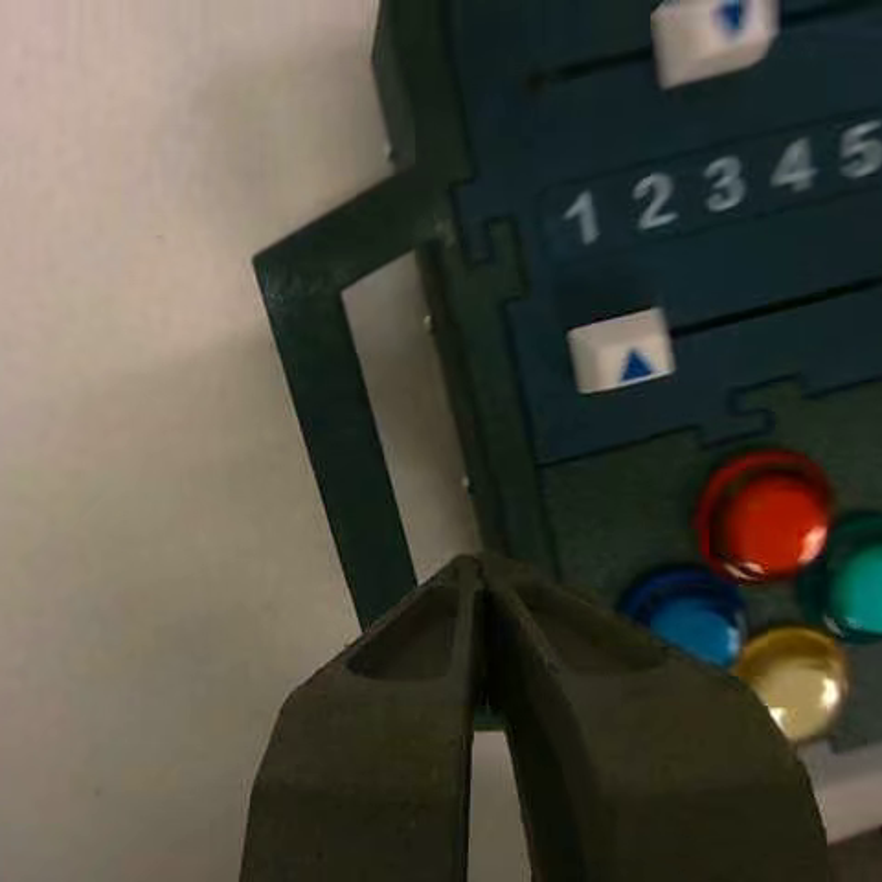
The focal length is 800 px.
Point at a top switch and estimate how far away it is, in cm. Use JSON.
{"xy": [713, 35], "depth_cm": 15.0}
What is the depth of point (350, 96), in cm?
23.6
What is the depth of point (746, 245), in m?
0.171
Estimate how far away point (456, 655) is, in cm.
9.5
